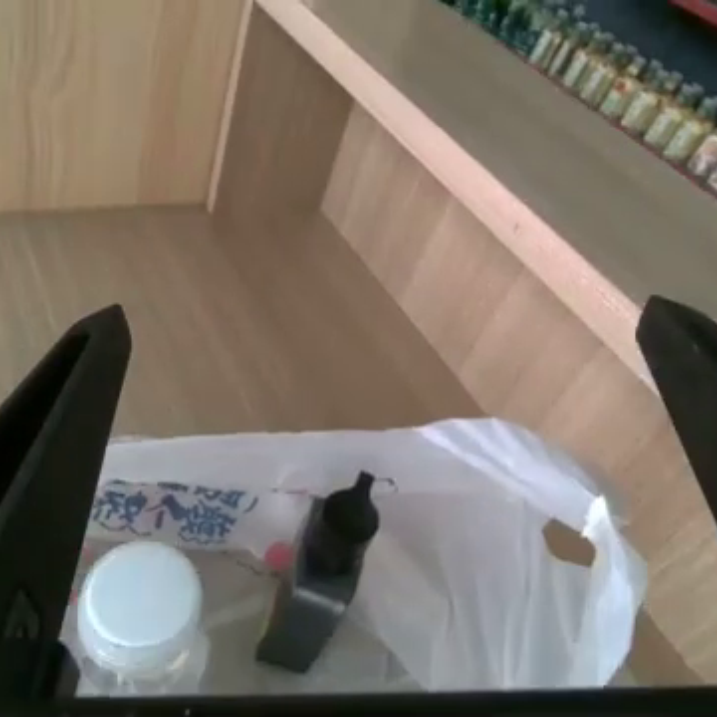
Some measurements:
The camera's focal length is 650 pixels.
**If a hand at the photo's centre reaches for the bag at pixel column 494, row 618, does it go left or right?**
Right.

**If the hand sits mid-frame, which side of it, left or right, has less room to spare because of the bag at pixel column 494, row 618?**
Right.

